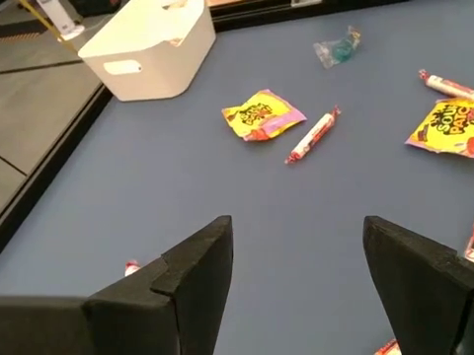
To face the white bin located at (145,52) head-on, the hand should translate 169 millimeters left and 70 millimeters up.
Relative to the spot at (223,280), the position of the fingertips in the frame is higher.
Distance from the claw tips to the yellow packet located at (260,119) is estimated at 268 millimeters.
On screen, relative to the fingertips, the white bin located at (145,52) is higher.
